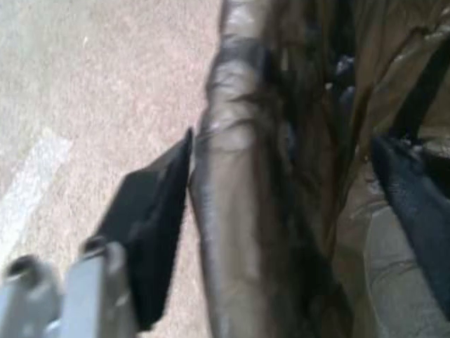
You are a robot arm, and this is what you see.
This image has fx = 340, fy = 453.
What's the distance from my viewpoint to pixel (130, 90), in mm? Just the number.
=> 449
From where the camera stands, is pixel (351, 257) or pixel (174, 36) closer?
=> pixel (351, 257)
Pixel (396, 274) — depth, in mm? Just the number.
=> 276
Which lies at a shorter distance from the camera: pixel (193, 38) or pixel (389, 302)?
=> pixel (389, 302)
